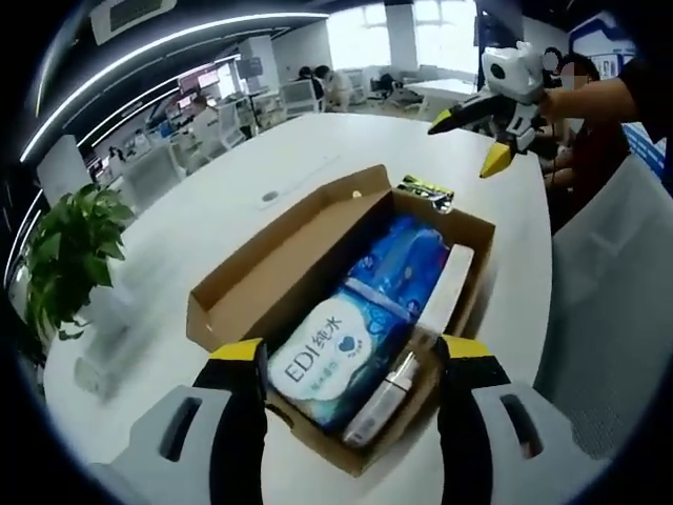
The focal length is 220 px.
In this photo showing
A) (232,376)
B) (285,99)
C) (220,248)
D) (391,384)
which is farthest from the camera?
(285,99)

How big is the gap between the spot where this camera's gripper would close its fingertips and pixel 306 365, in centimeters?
8.8

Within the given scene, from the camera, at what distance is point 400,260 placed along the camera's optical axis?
247 mm

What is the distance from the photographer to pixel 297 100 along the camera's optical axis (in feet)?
8.440

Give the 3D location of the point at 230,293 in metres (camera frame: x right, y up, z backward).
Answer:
(-0.171, -0.073, -0.292)

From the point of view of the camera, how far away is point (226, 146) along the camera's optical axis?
2095 millimetres

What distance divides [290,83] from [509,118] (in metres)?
3.123

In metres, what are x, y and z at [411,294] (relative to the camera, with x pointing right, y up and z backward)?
(0.076, -0.059, -0.248)

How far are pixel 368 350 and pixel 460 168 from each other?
50.1 centimetres

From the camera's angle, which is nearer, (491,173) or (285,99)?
(491,173)

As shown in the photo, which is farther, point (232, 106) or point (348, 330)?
point (232, 106)

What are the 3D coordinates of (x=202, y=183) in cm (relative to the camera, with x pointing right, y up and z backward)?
(-51.2, 21.4, -65.2)

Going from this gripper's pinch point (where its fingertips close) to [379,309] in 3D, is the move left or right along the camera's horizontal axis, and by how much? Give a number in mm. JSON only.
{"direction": "right", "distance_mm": 36}

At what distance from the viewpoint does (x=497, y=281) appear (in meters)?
0.272

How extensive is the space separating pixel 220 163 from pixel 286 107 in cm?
252.5

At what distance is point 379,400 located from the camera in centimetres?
17.4

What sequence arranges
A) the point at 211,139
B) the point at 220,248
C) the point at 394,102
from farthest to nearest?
the point at 394,102 → the point at 211,139 → the point at 220,248

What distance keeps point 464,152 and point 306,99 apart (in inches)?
108.25

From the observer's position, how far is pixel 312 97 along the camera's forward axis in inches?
98.70

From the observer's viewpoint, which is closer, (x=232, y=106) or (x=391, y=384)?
(x=391, y=384)

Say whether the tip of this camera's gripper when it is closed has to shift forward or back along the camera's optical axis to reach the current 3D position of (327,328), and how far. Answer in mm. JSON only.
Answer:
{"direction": "forward", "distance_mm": 76}

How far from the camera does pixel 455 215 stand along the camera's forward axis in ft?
0.843

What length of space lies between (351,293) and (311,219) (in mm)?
193

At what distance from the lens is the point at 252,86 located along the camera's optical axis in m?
2.948

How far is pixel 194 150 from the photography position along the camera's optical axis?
215.2 cm

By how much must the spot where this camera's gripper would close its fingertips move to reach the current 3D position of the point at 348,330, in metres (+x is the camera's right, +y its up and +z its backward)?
(0.005, -0.031, -0.072)

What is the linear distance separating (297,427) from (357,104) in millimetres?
4878
